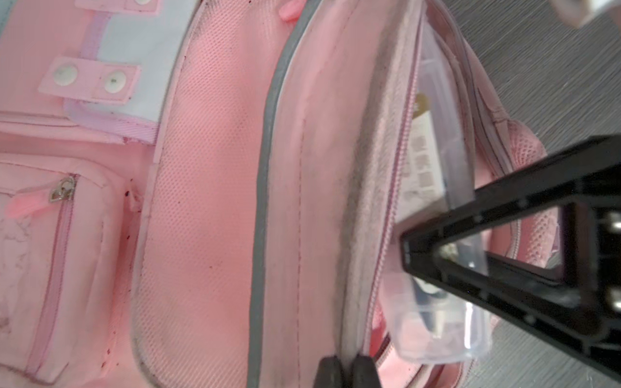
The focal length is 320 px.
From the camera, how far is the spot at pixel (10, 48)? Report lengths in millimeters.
210
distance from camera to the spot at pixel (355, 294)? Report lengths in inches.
3.6
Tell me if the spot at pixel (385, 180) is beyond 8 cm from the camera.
yes
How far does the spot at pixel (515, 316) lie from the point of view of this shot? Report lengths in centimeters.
9.6
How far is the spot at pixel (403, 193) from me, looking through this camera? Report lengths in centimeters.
12.4
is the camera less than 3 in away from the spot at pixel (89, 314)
no
